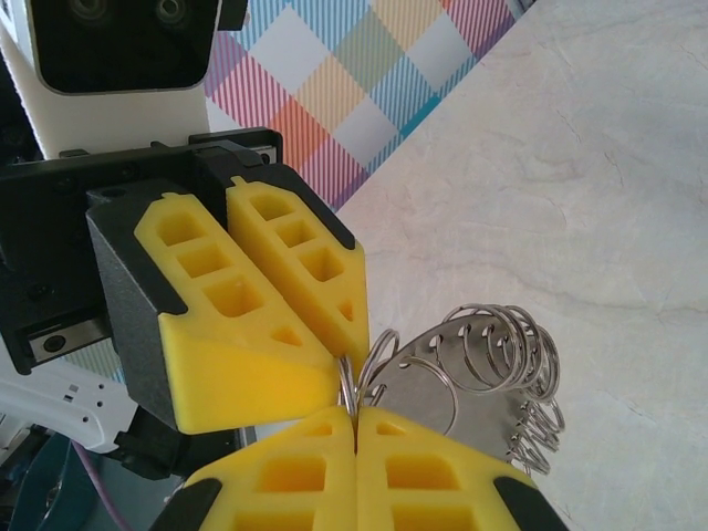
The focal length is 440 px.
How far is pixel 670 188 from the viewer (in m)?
0.347

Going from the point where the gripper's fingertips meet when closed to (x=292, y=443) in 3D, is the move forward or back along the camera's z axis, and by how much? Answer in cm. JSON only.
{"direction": "back", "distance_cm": 1.8}

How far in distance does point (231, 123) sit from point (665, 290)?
0.585 m

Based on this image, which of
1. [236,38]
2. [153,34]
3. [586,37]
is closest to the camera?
[153,34]

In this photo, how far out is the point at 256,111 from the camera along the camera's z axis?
662mm

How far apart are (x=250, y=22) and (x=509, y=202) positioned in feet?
1.434

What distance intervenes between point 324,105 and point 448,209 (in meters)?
0.297

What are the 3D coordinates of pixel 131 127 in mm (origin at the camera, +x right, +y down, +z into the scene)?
(-66, -42, 130)

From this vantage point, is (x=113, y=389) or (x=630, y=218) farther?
(x=113, y=389)

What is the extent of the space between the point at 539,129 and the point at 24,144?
1.584ft

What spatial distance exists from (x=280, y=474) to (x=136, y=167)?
92 millimetres

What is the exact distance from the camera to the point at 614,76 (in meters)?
0.456

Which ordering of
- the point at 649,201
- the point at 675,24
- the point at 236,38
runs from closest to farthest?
1. the point at 649,201
2. the point at 675,24
3. the point at 236,38

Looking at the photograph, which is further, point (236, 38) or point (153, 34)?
point (236, 38)

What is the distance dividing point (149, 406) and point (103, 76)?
8.5cm

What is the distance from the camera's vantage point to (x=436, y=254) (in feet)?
1.622

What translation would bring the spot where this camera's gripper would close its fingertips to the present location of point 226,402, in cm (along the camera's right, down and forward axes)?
(-2.8, -0.6, 0.1)

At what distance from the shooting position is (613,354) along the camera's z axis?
1.013ft

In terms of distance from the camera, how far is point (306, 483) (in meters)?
0.073

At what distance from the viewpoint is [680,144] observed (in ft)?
1.187

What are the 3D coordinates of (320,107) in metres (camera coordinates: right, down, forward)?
(-0.045, -0.253, 0.689)

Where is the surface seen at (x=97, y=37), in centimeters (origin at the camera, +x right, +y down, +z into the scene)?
(-6.0, -5.5, 10.3)

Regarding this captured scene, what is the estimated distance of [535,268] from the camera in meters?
0.393

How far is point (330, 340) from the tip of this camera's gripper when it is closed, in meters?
0.022

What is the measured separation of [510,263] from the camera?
41.6cm

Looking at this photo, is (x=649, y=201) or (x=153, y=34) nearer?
(x=153, y=34)

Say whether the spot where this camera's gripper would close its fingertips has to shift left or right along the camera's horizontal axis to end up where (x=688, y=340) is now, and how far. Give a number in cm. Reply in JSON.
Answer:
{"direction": "right", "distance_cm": 22.1}
